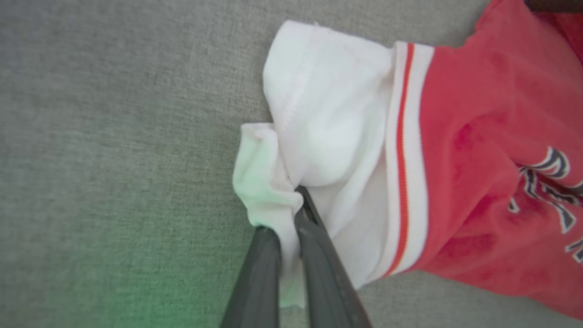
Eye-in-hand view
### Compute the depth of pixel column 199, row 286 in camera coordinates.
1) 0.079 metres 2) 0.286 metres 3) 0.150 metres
1

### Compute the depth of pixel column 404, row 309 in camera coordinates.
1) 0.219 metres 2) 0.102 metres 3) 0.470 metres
2

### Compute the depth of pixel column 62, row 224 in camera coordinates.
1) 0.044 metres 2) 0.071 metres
2

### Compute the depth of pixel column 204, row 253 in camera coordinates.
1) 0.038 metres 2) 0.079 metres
2

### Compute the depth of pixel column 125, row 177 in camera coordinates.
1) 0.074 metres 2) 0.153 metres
1

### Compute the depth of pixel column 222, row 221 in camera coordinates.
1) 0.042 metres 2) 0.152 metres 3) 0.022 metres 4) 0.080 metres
4

